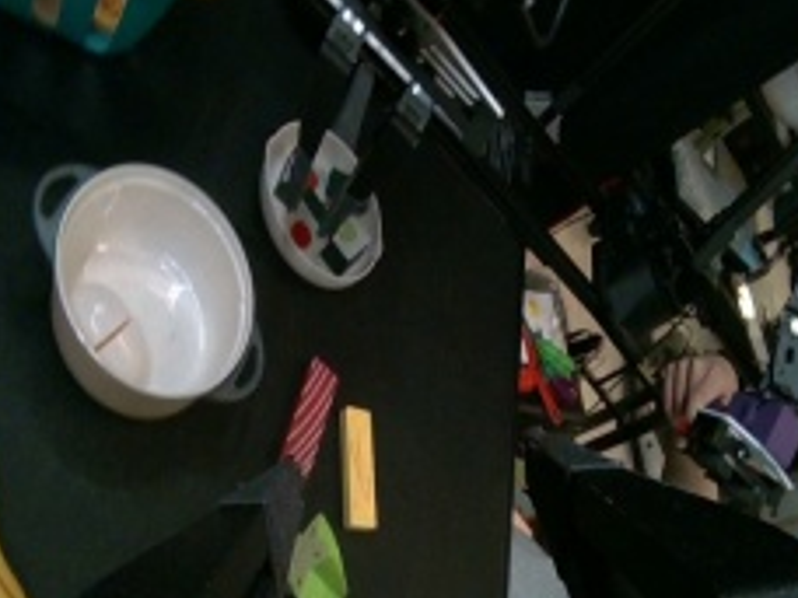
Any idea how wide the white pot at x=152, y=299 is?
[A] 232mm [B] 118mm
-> B
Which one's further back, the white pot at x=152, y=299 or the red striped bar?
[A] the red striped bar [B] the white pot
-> A
